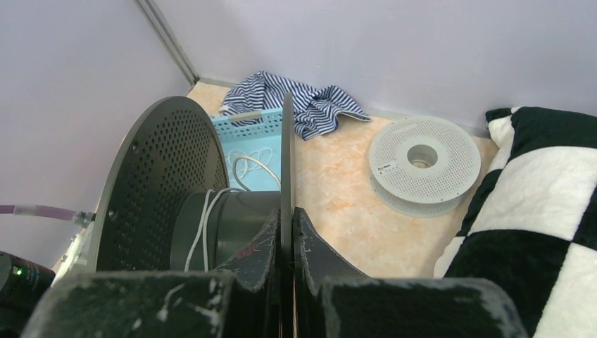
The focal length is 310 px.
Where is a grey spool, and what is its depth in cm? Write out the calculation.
Position in the image: (424, 151)
Edge pixels: (369, 167), (479, 167)
Size in pixels = 479 - 369 = 110 px
Actual size ≈ 19.3 cm
Distance from the camera = focal length * actual size / size in pixels = 310 * 19.3 / 110 = 54.4 cm
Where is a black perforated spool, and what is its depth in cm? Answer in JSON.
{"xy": [168, 165], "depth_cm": 15.1}
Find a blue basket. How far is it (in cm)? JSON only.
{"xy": [245, 139], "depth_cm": 76.8}
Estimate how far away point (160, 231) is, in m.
0.140
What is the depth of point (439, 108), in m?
0.687
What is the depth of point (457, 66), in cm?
58.7
